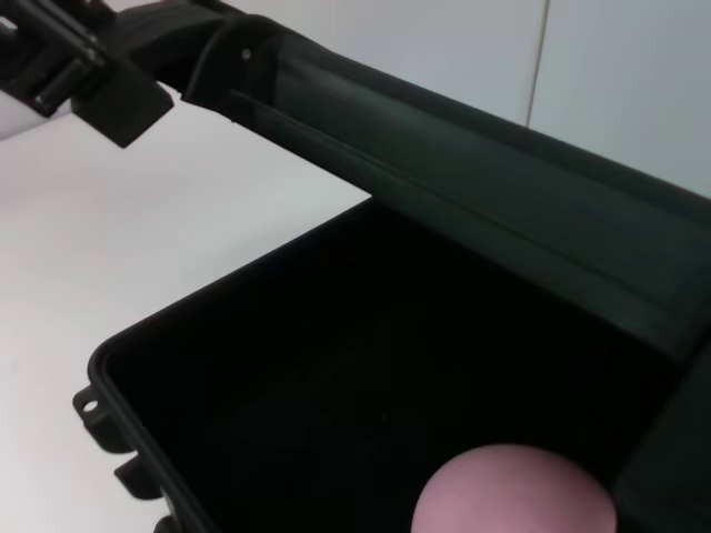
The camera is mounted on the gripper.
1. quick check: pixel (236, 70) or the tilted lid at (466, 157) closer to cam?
Looks like the tilted lid at (466, 157).
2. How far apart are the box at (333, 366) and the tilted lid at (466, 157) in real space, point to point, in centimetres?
27.0 cm
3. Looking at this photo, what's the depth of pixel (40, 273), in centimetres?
The depth is 45.3 cm.
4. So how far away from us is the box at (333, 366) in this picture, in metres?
Roughly 0.400 m.
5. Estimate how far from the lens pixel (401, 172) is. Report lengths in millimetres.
It's about 157 mm away.
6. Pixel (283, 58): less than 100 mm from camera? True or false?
False
